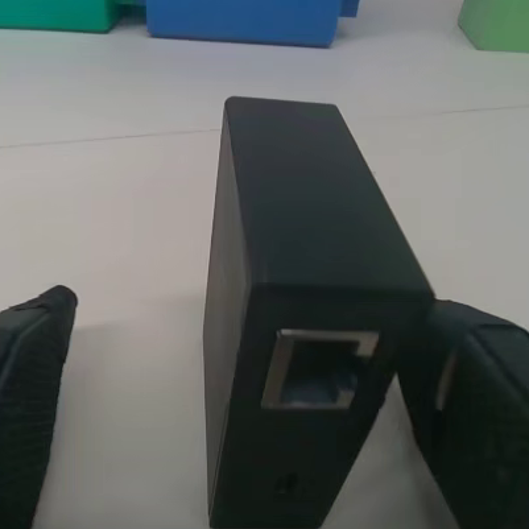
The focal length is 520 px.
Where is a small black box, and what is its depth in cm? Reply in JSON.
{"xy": [318, 286], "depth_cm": 6.1}
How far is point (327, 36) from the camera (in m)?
0.273
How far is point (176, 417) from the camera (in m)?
0.100
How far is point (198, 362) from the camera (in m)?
0.110
